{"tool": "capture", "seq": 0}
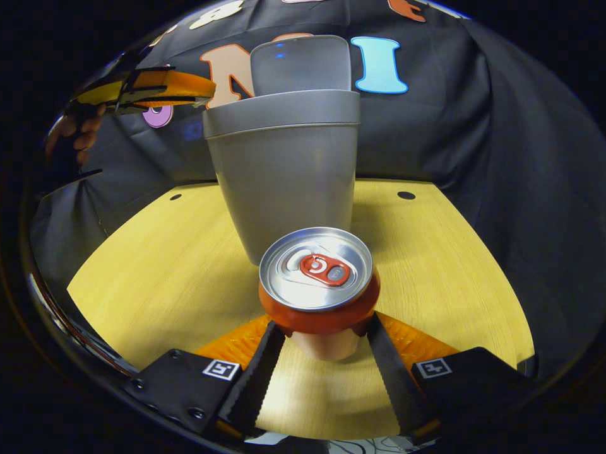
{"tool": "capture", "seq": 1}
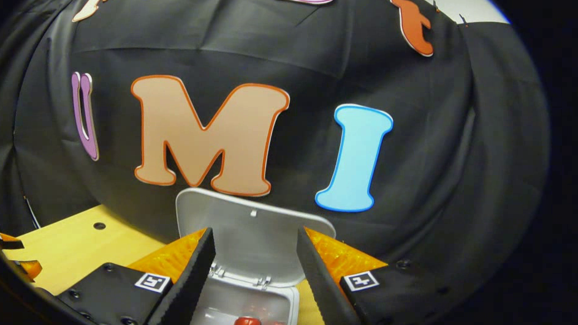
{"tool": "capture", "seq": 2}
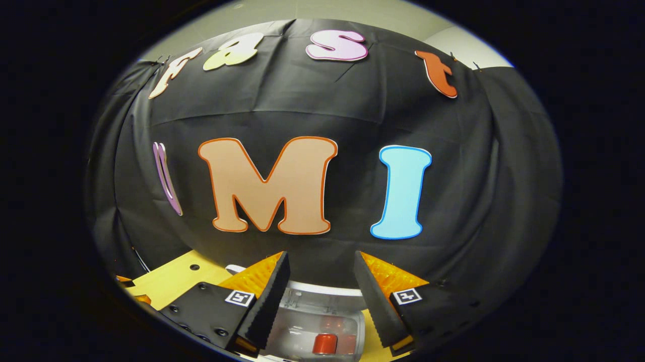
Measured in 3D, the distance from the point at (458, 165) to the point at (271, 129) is 54.8 cm.
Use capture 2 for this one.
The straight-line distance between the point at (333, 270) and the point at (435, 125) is 58.9 cm.
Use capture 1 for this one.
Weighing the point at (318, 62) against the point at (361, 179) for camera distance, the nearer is the point at (318, 62).
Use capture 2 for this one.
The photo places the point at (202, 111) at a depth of 32.5 cm.
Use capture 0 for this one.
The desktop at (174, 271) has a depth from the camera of 34.3 cm.
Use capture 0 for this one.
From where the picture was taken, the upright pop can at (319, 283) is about 9.4 cm away.
